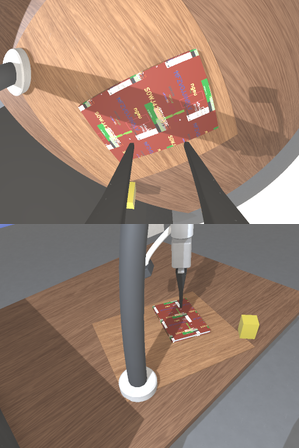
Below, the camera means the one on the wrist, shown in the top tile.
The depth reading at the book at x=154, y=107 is 0.161 m.
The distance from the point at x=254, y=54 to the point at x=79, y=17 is 0.251 m.
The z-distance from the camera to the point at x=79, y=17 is 0.115 m.
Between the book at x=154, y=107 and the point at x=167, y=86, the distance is 0.031 m.
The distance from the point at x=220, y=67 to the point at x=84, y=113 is 0.200 m.
